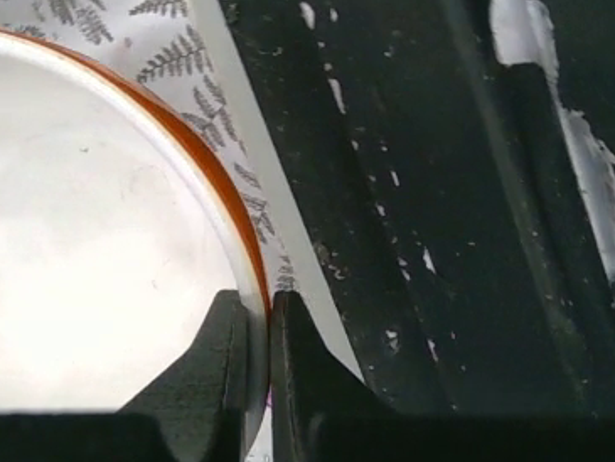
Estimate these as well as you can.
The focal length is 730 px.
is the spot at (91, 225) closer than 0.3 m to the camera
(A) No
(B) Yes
(B)
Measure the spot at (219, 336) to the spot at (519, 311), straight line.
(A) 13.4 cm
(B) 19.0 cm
(A)
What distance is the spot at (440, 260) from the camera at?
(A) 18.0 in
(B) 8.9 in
(B)
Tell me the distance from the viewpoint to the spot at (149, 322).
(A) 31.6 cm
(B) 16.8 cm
(B)
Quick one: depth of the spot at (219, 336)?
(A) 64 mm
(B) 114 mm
(B)
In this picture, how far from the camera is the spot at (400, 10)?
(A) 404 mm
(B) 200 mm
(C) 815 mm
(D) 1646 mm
(B)
